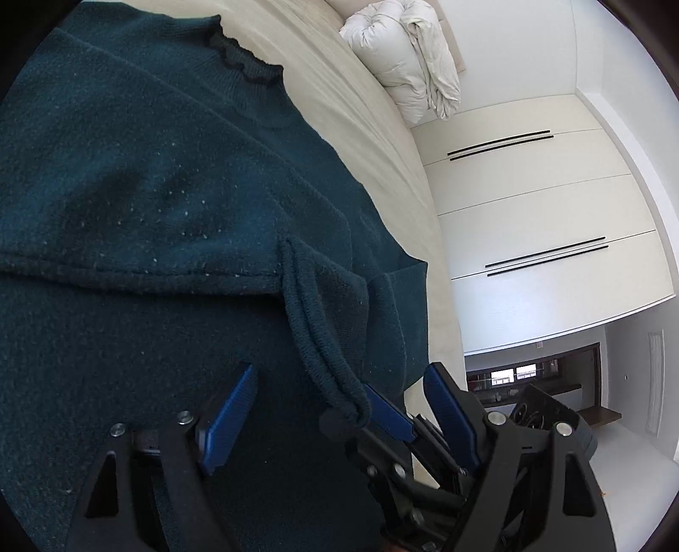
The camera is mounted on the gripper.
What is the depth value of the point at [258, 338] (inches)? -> 5.1 inches.
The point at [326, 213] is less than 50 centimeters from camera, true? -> Yes.
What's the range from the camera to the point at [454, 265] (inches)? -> Its depth is about 67.0 inches.
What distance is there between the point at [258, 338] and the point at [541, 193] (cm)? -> Looks like 211.4 centimeters.
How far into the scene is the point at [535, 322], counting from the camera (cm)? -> About 132.1 centimeters.
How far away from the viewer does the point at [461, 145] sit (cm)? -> 177.4 centimeters.
